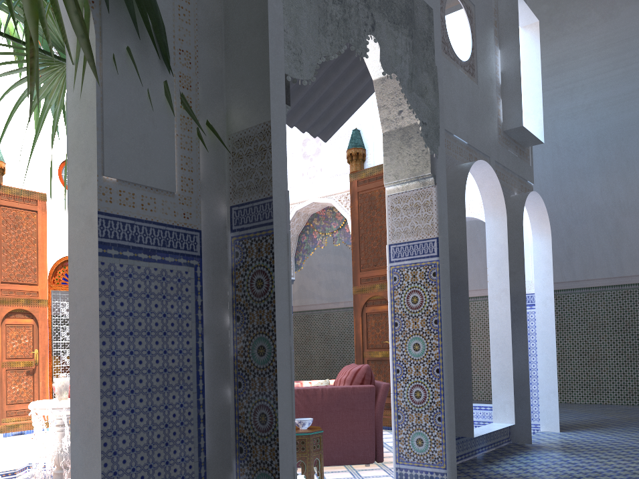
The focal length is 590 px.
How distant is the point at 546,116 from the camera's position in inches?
286

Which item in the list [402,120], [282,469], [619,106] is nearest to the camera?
[282,469]

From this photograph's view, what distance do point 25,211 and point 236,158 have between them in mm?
4892

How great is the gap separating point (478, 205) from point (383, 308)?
50.0 inches

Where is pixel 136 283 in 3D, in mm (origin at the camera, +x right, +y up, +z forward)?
(-555, -133, 1781)

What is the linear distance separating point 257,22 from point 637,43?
605 centimetres

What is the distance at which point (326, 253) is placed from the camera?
9.05m

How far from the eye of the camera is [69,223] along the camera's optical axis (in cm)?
164

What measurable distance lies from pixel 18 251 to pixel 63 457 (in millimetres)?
3089

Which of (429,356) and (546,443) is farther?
(546,443)

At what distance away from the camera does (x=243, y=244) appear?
6.81 ft

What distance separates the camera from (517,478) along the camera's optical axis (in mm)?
2860

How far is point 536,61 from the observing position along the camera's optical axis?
16.0 ft

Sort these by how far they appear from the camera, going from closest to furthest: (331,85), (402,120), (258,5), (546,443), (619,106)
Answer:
1. (258,5)
2. (402,120)
3. (331,85)
4. (546,443)
5. (619,106)

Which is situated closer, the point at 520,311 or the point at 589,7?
the point at 520,311

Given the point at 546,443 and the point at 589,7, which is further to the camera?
the point at 589,7

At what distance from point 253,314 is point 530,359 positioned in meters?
3.38

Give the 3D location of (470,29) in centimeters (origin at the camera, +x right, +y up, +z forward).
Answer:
(101, 138, 415)

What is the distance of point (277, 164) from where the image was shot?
6.36 ft

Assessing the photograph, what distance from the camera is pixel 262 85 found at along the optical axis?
2.11 metres

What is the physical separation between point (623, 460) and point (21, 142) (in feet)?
20.4

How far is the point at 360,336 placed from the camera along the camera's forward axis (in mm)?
5639

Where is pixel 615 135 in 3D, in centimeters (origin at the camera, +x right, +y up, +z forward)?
(329, 114, 674)
